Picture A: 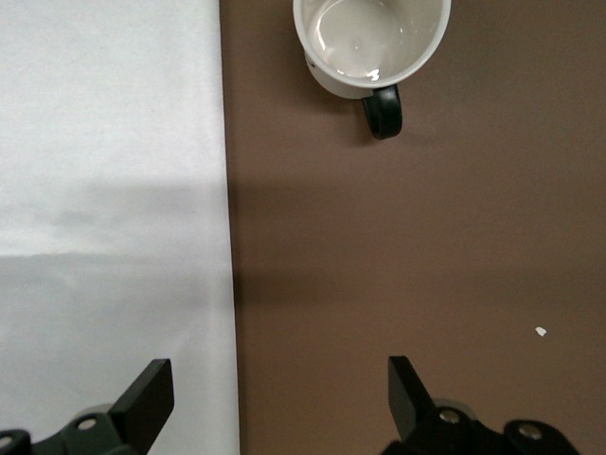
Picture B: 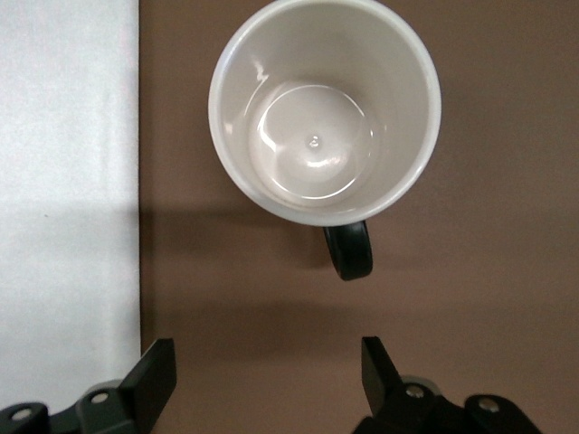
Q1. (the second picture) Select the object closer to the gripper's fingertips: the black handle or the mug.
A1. the black handle

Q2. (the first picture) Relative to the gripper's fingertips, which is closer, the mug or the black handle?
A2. the black handle

